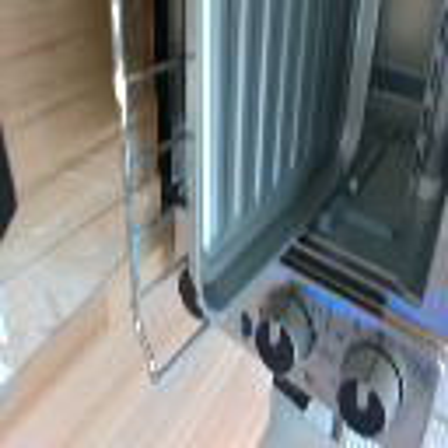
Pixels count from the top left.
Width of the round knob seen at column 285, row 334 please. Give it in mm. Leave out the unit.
31
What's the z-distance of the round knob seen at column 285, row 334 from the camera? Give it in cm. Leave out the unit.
27.4
